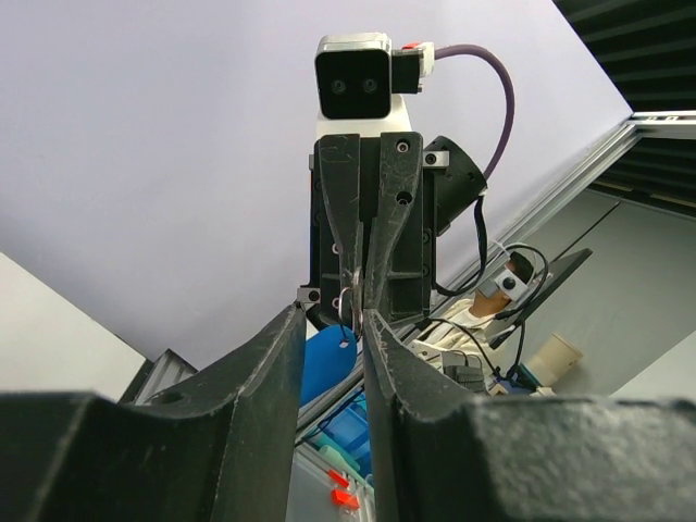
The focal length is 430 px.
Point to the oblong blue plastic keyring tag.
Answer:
(323,363)

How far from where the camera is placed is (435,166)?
0.240 meters

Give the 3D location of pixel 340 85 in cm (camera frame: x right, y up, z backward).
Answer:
(-0.3, 10.1, -23.8)

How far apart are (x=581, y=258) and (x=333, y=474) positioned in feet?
2.229

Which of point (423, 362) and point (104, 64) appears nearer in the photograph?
point (423, 362)

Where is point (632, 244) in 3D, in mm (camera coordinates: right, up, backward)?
(2213, 168, -3266)

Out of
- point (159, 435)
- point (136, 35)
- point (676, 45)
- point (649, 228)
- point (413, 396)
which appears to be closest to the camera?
point (159, 435)

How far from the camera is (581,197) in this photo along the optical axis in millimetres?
4102

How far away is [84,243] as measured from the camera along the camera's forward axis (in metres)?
0.733

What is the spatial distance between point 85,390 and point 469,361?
64.7cm

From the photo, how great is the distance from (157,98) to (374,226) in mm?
625

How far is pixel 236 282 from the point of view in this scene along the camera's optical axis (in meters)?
0.776

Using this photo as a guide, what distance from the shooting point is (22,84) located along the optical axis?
654mm

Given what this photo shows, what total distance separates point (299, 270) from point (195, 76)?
0.360 metres

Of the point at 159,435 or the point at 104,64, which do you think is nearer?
the point at 159,435

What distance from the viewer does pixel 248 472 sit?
7.2 centimetres

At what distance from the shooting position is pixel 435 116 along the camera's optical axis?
28.54 inches

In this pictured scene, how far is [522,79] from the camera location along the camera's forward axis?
716 millimetres
